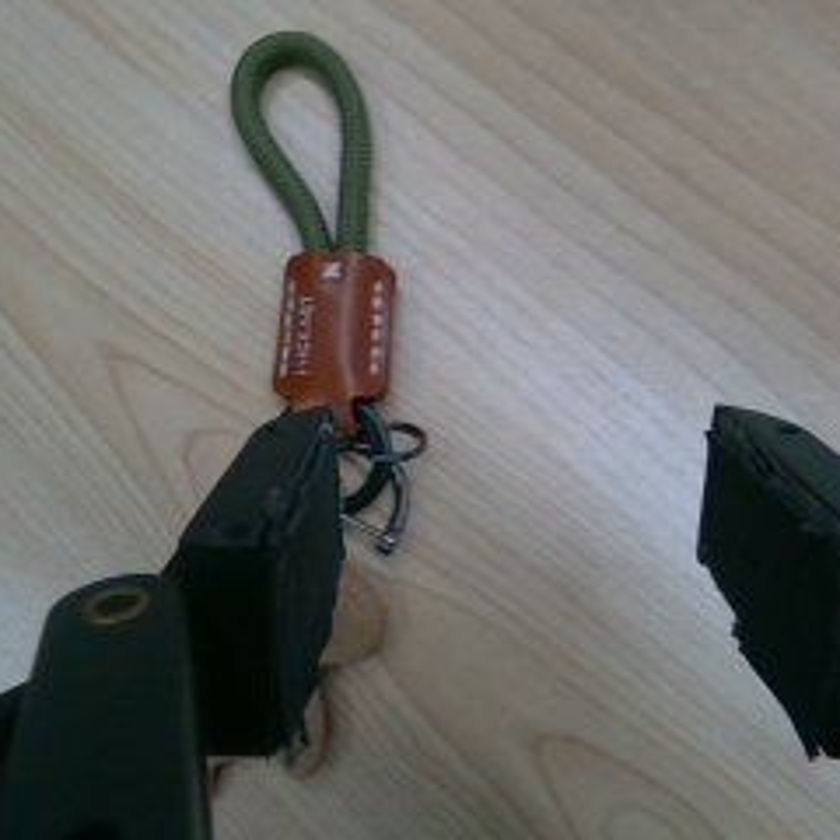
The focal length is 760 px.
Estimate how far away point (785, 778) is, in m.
0.150
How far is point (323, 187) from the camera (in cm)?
18.5
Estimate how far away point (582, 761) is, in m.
0.153
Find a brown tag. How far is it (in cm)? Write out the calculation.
Position in the image: (330, 362)
Edge pixels: (282, 335), (389, 349)
Apparent span = sqrt((389 - 282)^2 + (349 - 335)^2) = 108 px
Actual span ≈ 2.4 cm
Depth = focal length * actual span / apparent span = 760 * 2.4 / 108 = 16.9 cm
